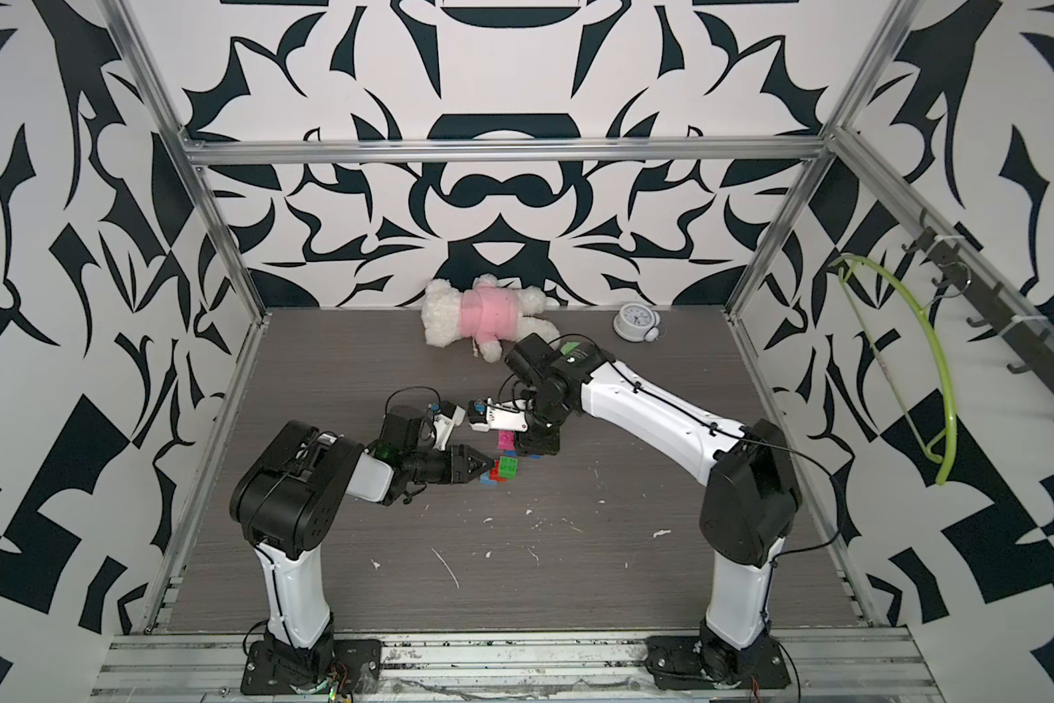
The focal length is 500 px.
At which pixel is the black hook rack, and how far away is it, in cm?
(1005, 324), 61.1 cm
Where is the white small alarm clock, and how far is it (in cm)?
(638, 322), 116.0 cm
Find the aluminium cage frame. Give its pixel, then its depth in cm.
(867, 696), 73.5 cm
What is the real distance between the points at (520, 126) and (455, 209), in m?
0.216
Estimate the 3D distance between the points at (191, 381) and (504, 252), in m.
0.711
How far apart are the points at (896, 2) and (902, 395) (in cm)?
60.2
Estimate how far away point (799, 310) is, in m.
1.044
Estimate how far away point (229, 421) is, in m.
1.079
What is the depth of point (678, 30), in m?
0.813
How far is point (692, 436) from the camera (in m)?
0.524
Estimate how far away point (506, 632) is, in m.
0.790
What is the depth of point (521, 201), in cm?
106.1
